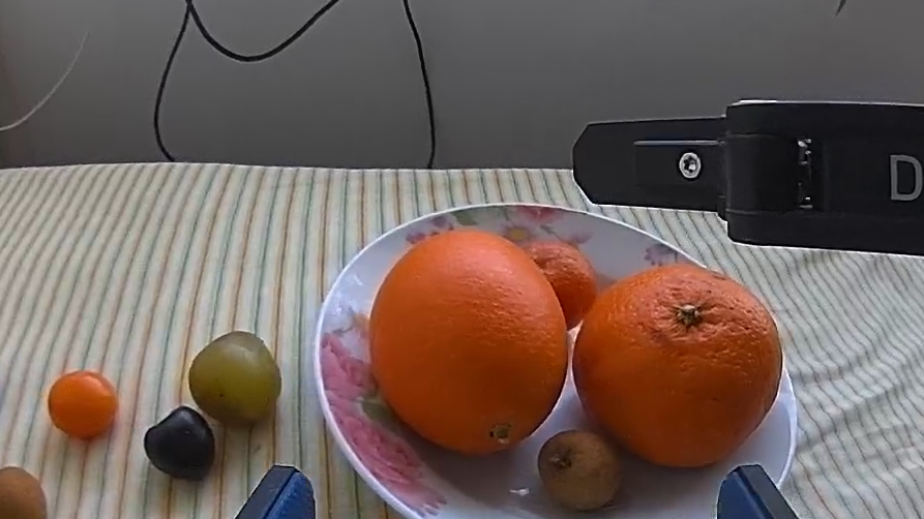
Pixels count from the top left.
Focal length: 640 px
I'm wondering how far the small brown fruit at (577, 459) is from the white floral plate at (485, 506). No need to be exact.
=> 32 millimeters
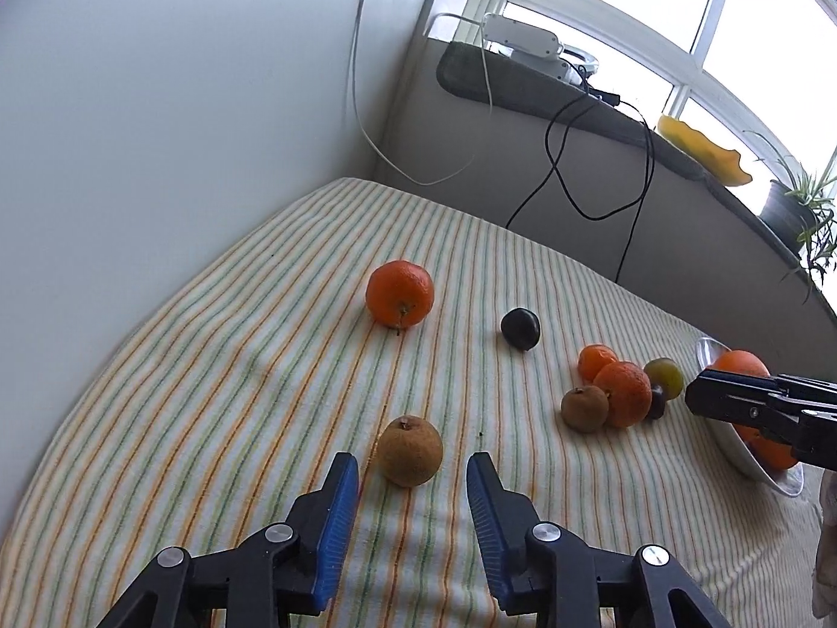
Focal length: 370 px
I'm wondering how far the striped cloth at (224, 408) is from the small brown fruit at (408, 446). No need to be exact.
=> 77 millimeters
